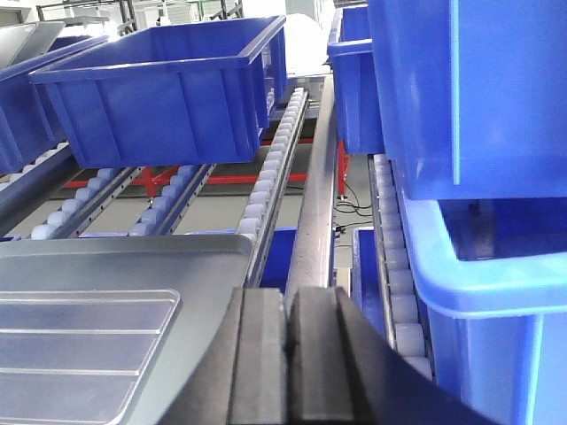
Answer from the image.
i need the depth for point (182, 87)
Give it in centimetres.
66.2 cm from the camera.
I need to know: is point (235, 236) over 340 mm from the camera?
yes
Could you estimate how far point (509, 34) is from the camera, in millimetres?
Roughly 229 mm from the viewpoint.
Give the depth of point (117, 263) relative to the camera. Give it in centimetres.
Point (117, 263) sits about 47.5 cm away.
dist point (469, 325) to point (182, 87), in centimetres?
55.7 cm or so.
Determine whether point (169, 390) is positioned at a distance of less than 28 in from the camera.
yes
